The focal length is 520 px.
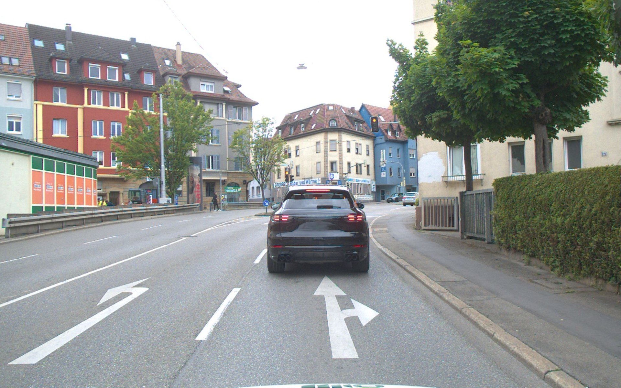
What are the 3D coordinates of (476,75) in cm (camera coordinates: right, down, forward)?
(262, -179, 851)

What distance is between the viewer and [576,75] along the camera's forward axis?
30.0 feet

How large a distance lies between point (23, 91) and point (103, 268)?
53.1m

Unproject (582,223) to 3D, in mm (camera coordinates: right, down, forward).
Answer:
(3834, 454, 7518)

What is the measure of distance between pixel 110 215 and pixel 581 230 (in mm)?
25611

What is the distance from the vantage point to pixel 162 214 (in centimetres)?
3751

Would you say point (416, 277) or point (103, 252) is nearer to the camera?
point (416, 277)

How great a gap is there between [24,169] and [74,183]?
196 inches

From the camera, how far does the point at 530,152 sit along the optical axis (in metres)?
17.3

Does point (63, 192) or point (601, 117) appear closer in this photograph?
point (601, 117)

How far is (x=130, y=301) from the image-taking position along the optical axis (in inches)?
296

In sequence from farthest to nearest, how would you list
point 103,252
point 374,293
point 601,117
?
point 601,117
point 103,252
point 374,293

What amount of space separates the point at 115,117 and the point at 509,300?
197 ft

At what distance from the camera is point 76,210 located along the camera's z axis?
2877 cm

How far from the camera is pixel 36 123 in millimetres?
56205

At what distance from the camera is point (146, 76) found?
64.3m

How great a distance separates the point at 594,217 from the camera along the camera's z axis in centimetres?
719

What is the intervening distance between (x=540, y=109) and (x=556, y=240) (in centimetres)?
242

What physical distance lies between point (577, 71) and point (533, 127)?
1275 millimetres

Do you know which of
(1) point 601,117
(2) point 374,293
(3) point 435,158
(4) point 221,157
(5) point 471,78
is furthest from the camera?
(4) point 221,157

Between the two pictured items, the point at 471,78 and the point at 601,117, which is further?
the point at 601,117

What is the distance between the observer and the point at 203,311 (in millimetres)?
6798

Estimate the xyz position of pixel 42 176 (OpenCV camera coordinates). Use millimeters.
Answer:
(-13155, -662, 25132)
